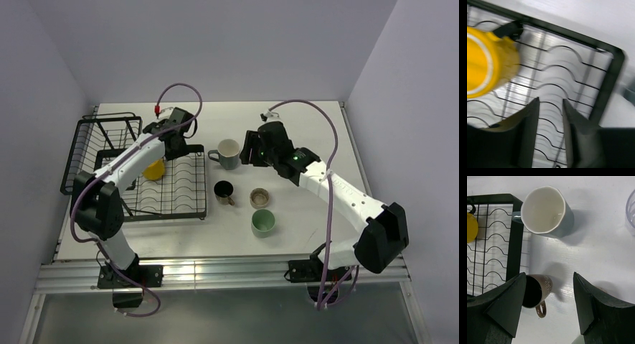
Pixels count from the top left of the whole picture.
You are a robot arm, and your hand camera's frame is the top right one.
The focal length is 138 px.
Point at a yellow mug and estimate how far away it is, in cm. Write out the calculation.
Pixel: (469, 64)
Endpoints: (484, 31), (484, 95)
Size in pixels = 95 - 31 = 64 px
Real size: about 7.2 cm
Depth = focal length * real size / size in pixels = 138 * 7.2 / 64 = 15.5 cm
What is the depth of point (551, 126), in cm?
28.4
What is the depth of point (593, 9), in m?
0.242
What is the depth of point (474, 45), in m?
0.145
